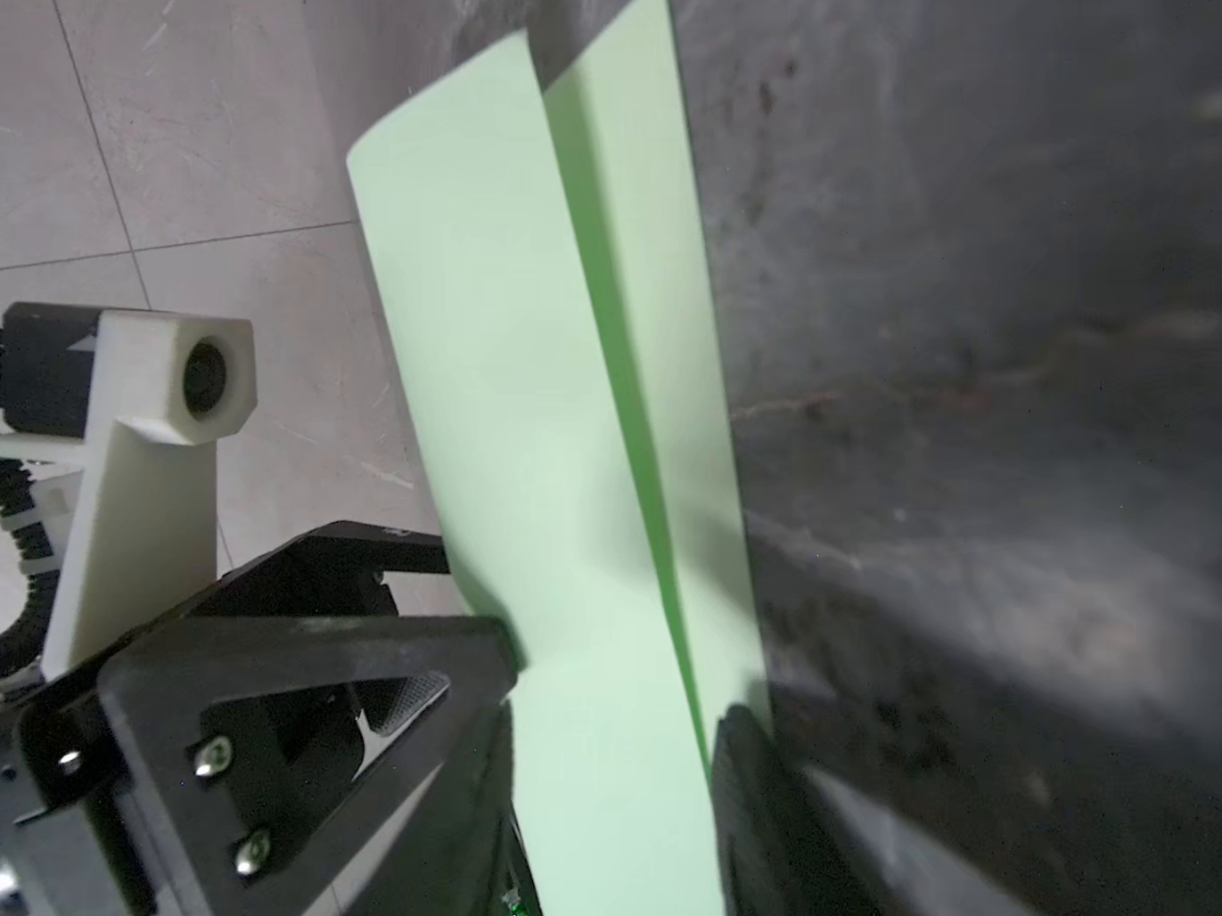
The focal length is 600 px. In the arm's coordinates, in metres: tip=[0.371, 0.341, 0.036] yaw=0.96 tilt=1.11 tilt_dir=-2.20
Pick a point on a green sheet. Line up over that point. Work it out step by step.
Green sheet: at (456, 169)
Where the gripper would land: (712, 678)
Error right in the image ≈ -0.061 m
Error up in the image ≈ 0.072 m
Image right, in the arm's axes = (cos(yaw), sin(yaw)) = (cos(0.96), sin(0.96)) = (0.574, 0.819)
Image up, in the arm's axes = (-sin(yaw), cos(yaw)) = (-0.819, 0.574)
Move = error right * image right + error up * image up = -0.061 * (0.574, 0.819) + 0.072 * (-0.819, 0.574) = (-0.094, -0.009) m
New position = tip + move = (0.371, 0.341) + (-0.094, -0.009) = (0.277, 0.332) m
Length of the move = sqrt((-0.094)^2 + (-0.009)^2) = 0.094 m
Already lined up (within 0.02 m)? 0.094 >= 0.02, so no
